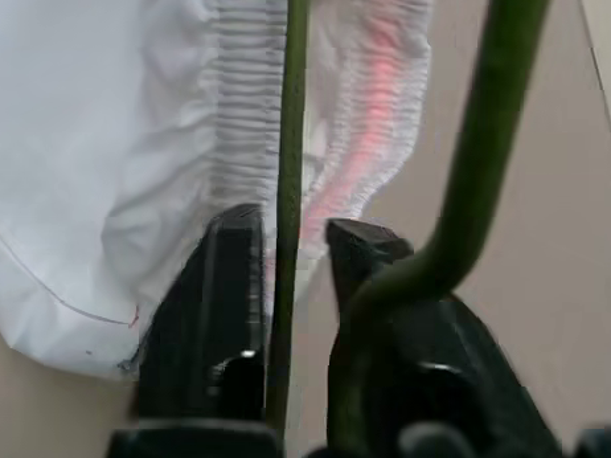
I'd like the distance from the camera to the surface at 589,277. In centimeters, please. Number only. 29.1
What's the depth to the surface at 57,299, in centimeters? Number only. 15.1
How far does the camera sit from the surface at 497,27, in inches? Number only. 2.1
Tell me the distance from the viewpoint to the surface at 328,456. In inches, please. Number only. 2.2
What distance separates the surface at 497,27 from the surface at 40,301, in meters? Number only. 0.149
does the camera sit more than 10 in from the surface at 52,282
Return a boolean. False
